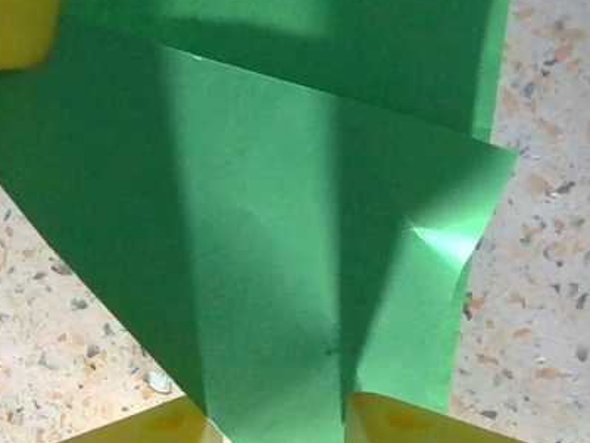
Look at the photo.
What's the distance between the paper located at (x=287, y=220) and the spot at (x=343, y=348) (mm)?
24 mm.
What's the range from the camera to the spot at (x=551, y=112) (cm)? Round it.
10 cm.
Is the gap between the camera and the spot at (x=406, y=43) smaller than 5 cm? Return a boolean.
False
